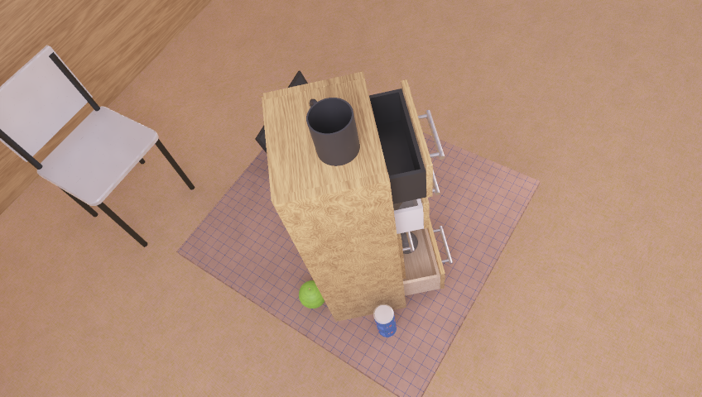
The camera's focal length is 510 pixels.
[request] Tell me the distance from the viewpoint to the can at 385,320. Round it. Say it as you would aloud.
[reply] One hundred thirty-one centimetres.
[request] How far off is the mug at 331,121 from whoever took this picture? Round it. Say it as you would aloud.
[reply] Ninety-three centimetres.
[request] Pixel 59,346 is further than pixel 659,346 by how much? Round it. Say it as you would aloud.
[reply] Thirty-five centimetres.
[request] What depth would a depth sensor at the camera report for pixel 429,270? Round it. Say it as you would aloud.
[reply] One hundred forty-eight centimetres.
